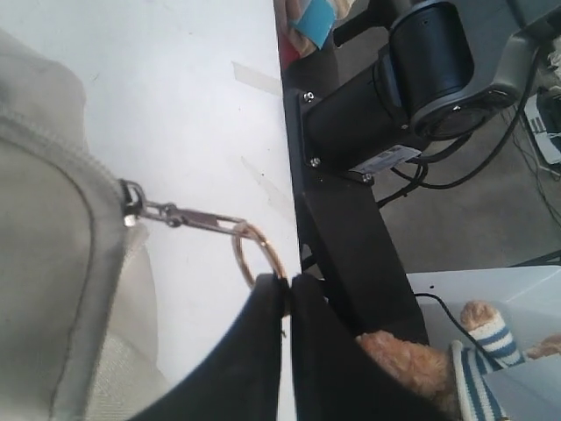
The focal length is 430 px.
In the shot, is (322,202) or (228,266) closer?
(228,266)

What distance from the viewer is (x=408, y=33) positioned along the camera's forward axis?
34.8 cm

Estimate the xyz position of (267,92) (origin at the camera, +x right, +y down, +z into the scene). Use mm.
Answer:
(-12, -99, 432)

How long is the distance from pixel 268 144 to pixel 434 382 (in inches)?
12.53

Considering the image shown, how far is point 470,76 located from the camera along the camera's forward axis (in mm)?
318

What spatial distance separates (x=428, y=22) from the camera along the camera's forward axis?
340 millimetres

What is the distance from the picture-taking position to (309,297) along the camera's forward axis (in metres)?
0.10

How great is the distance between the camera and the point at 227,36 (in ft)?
1.40

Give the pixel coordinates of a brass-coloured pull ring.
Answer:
(257, 254)

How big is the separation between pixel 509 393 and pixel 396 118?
26.3cm

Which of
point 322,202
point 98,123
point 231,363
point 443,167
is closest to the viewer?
point 231,363

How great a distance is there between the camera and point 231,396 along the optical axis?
65mm

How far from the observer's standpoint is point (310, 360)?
0.08 meters

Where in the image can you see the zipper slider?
(131, 203)

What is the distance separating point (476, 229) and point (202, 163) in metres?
2.48

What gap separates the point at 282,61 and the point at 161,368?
0.33m

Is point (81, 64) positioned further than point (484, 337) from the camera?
No

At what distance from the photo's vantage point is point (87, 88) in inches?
12.19

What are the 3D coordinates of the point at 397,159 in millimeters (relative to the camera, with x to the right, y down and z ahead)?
(117, -32, 430)
